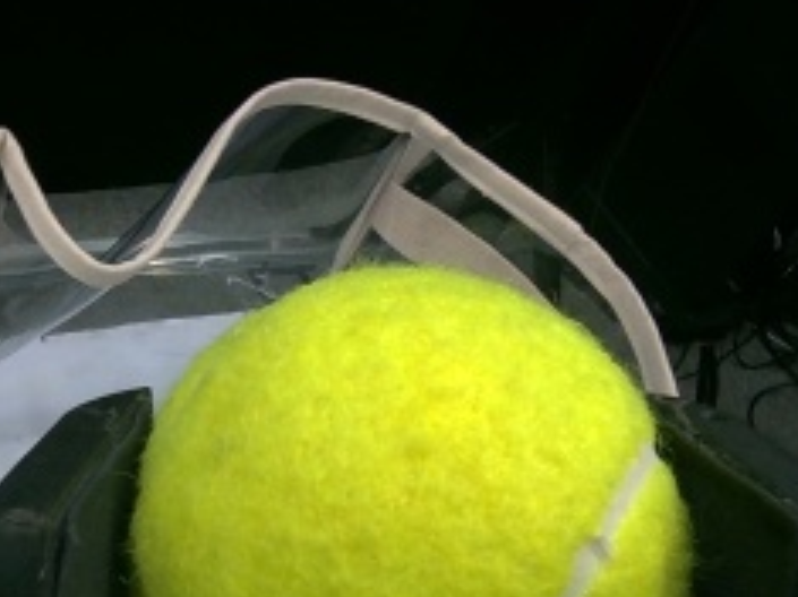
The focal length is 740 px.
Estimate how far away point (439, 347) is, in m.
0.074
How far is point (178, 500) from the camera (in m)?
0.078
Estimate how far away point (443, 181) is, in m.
0.306
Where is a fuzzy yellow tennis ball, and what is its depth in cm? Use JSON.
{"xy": [412, 541], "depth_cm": 6.6}
